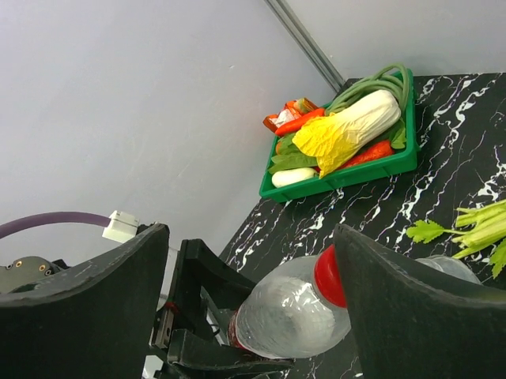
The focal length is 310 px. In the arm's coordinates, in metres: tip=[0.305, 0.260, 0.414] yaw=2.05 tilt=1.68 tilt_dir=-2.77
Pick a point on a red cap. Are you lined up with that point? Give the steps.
Red cap: pixel (327, 279)
Where the gripper would land if lowered vertically: (310, 276)
Offset right in the picture ≈ 0.017 m
Offset up in the picture ≈ -0.017 m
Picture right, in the arm's axes = (cos(yaw), sin(yaw)) = (cos(2.05), sin(2.05)) = (-0.461, 0.887)
Picture up, in the arm's axes = (-sin(yaw), cos(yaw)) = (-0.887, -0.461)
Move = offset right * picture right + offset up * picture up = 0.017 * (-0.461, 0.887) + (-0.017) * (-0.887, -0.461) = (0.007, 0.023) m
Goal = tip + move = (0.305, 0.260) + (0.007, 0.023) = (0.312, 0.283) m
Distance to move = sqrt(0.007^2 + 0.023^2) = 0.024 m
Lined up (within 0.02 m)? 0.024 >= 0.02, so no
